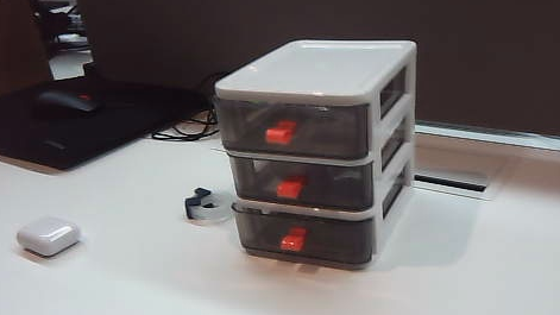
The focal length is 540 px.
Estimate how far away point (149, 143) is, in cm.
78.2
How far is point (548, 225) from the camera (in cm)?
52.1
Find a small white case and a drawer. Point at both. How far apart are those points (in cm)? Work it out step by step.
Small white case: pixel (46, 235), depth ~ 52.5 cm
Drawer: pixel (264, 180), depth ~ 46.3 cm
Difference across the image ~ 22.4 cm
Depth difference = 52.5 - 46.3 = 6.2 cm
Total distance = sqrt(difference across the image**2 + depth difference**2) = sqrt(22.4**2 + 6.2**2) = 23.2 cm
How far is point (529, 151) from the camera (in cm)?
66.8
